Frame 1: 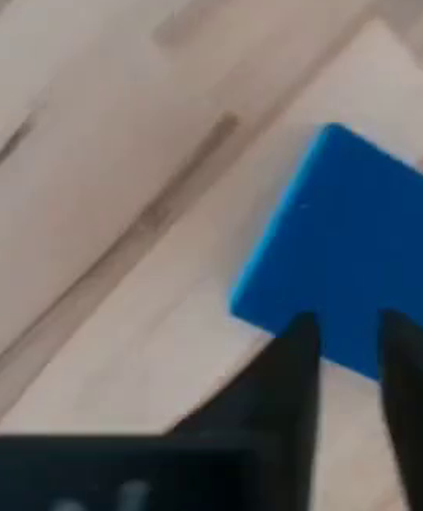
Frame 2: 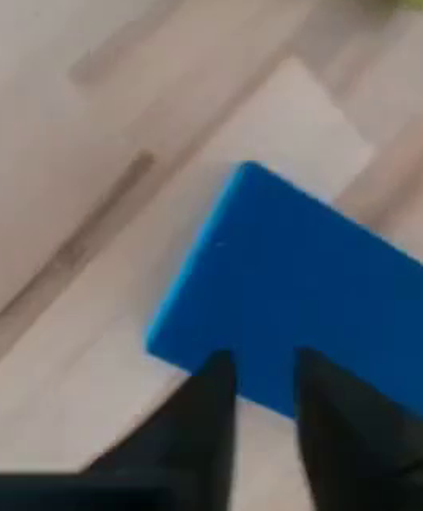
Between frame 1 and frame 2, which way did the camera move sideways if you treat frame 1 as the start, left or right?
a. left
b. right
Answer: b
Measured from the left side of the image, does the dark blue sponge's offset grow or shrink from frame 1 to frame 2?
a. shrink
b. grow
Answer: a
